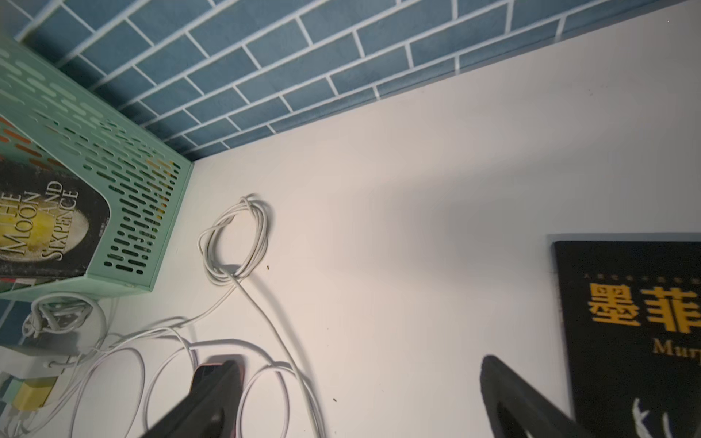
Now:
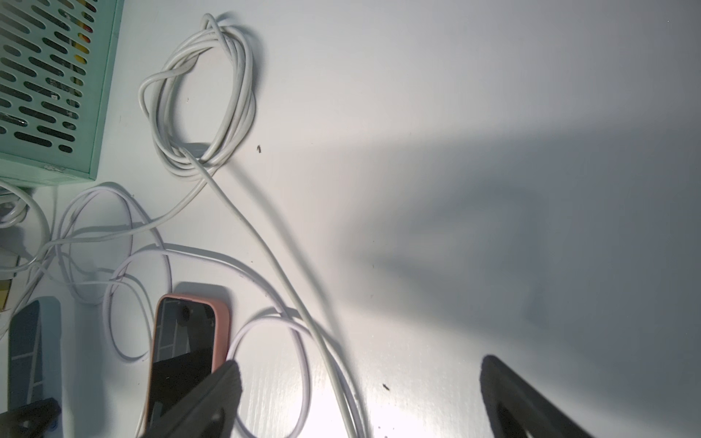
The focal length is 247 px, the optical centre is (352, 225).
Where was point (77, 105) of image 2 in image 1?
[151, 244]
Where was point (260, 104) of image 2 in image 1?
[270, 243]
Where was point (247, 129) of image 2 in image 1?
[262, 256]
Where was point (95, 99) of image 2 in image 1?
[162, 239]
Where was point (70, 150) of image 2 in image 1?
[142, 272]
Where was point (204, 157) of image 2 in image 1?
[236, 273]
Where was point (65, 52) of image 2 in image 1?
[152, 214]
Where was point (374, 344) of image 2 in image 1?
[329, 375]
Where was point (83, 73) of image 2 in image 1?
[159, 225]
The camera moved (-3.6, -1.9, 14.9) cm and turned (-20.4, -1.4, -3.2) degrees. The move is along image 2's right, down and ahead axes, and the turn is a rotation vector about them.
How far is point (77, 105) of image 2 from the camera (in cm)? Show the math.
Match in image 1: (151, 244)
Lens distortion: small, but non-square pixels can throw off triangulation
Depth ≈ 27.1 cm
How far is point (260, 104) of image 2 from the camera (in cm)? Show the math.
Match in image 1: (270, 243)
Lens distortion: small, but non-square pixels can throw off triangulation
Depth ≈ 19.9 cm
